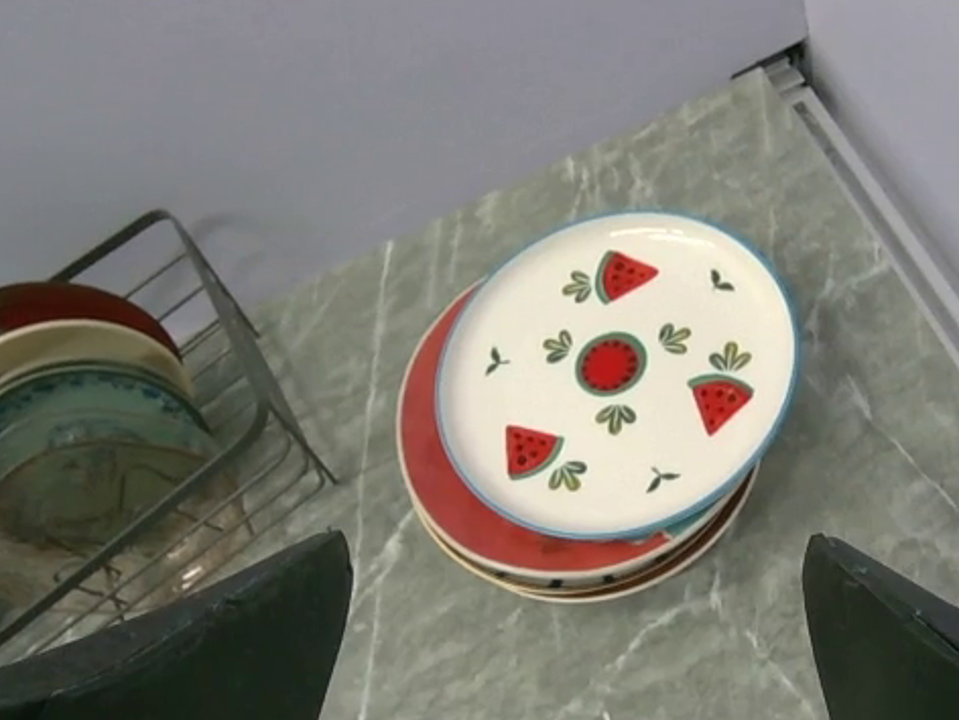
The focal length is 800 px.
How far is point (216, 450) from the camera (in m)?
0.53
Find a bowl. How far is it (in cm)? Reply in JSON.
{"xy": [1, 310], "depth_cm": 51.7}
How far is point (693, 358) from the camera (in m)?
0.44
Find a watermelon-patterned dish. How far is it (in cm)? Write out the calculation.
Pixel: (622, 361)
Endpoints: (448, 453), (787, 300)
Span in the image = sqrt((787 - 448)^2 + (453 - 300)^2) = 372 px
Physical span: about 20.3 cm
Distance from the camera = focal length * physical span / span in the image = 800 * 20.3 / 372 = 43.7 cm
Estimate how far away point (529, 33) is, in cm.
55.3
